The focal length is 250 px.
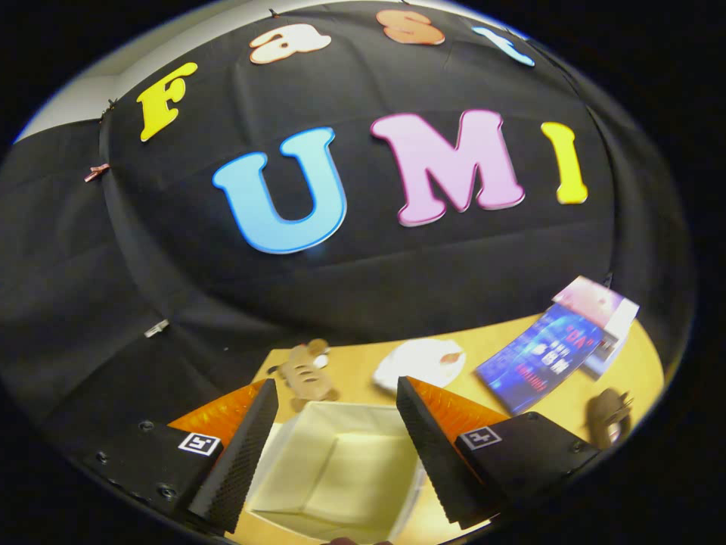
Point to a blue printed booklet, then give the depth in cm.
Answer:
(539,359), 38.3 cm

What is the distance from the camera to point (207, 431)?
0.066 m

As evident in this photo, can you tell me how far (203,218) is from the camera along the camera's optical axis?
0.592 metres

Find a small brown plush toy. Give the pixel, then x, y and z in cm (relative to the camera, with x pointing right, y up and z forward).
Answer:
[305, 373], at (-13.5, -28.2, 54.7)

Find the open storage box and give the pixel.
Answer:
(338, 470)

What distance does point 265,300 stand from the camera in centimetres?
70.5

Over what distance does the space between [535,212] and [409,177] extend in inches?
15.22

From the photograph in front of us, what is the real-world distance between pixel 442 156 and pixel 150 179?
87.3cm

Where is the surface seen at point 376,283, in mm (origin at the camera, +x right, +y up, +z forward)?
(36, -33, 663)

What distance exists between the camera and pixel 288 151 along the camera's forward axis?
0.517 m

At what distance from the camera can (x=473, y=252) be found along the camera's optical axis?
617 mm

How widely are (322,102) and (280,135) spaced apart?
5.72 inches

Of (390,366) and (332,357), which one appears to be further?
(332,357)

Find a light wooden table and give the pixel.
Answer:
(634, 370)

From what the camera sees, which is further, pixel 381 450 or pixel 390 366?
pixel 390 366

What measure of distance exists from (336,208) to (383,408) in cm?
49.3

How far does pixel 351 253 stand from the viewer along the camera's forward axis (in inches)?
24.78

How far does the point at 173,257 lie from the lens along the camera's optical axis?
648 millimetres

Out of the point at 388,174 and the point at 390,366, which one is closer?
the point at 390,366

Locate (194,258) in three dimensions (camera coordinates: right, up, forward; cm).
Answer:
(-52.3, 5.7, 64.8)

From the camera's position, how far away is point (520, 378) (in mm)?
375
